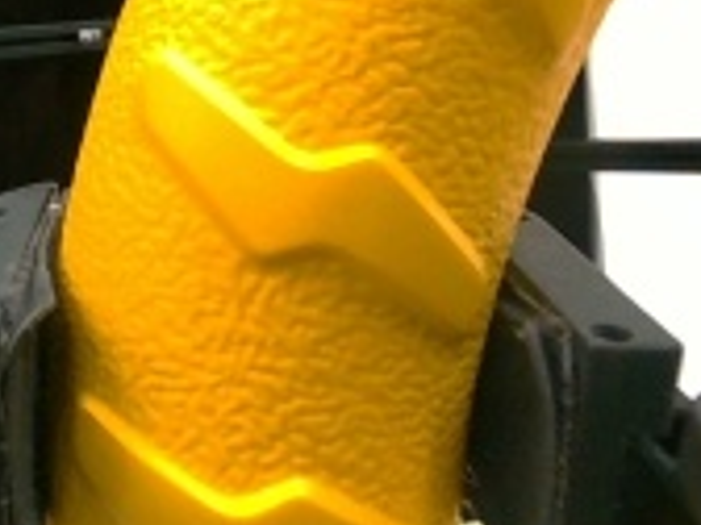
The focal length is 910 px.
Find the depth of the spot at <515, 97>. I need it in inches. approx. 2.7in
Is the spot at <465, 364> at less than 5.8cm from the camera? no
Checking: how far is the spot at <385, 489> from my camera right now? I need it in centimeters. approx. 7.6cm
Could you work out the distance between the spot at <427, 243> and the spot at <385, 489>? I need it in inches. approx. 0.8in
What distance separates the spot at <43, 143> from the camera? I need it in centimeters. approx. 108.9cm
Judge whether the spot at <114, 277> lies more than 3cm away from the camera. yes
